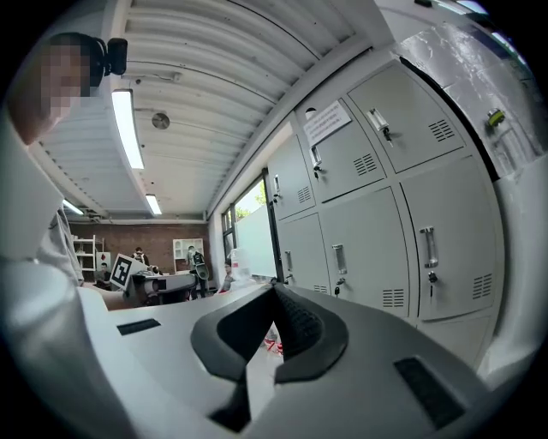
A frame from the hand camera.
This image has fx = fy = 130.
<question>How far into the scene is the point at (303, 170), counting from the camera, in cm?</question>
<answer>approximately 59.9 centimetres</answer>
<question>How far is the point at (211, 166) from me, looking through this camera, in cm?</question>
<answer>approximately 226.6 centimetres</answer>
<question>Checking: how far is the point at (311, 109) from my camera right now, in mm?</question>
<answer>approximately 576 millimetres</answer>
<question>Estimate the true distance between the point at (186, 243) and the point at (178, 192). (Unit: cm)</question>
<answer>approximately 203.1 centimetres</answer>
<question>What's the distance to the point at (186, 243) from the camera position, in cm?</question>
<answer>approximately 400.5 centimetres</answer>
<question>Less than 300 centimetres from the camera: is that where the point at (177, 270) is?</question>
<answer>no</answer>
